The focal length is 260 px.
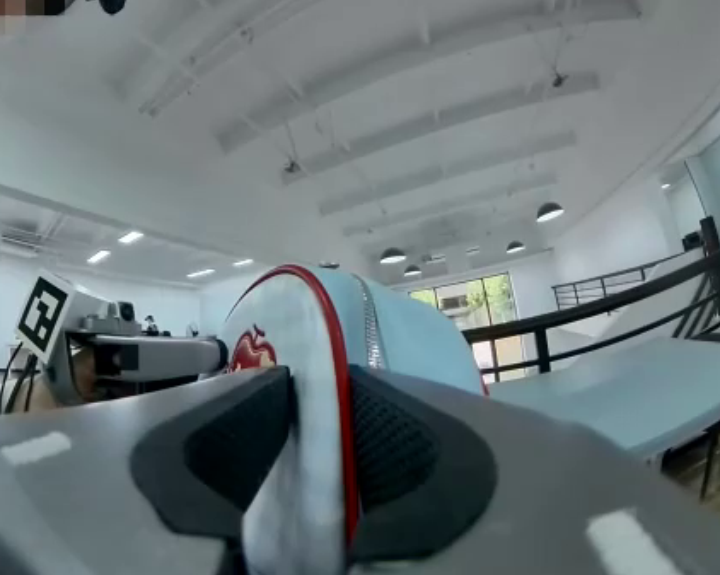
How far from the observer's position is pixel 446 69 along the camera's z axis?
2525mm

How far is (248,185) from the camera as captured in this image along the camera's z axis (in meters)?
3.797

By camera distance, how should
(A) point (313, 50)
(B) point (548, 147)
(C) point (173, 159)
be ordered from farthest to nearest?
(B) point (548, 147) > (C) point (173, 159) > (A) point (313, 50)

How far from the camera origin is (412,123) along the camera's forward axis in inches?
142.60

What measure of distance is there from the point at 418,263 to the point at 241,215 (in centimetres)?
593.3

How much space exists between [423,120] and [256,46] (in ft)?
9.126

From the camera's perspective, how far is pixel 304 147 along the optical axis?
363.4cm

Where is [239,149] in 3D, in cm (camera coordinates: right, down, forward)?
(-169.8, -195.8, 306.4)

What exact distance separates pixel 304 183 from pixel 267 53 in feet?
9.416

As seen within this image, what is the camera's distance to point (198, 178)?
9.440ft

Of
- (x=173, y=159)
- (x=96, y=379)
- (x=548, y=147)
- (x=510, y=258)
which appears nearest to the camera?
(x=96, y=379)

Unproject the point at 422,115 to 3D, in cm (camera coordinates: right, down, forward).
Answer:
(104.9, -257.6, 340.7)

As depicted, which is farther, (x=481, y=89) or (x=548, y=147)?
(x=548, y=147)

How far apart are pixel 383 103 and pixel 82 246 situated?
7.387 m

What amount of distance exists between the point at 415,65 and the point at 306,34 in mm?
1227

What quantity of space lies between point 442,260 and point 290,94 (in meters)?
6.653

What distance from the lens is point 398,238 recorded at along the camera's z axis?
786.7cm

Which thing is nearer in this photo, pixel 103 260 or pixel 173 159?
pixel 173 159

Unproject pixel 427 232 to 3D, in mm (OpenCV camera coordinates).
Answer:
(2095, -1623, 7798)

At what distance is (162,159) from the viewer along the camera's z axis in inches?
89.24

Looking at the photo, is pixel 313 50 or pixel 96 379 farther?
pixel 313 50

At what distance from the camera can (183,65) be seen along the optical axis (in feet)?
4.598

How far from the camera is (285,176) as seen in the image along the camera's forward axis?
418.9 centimetres
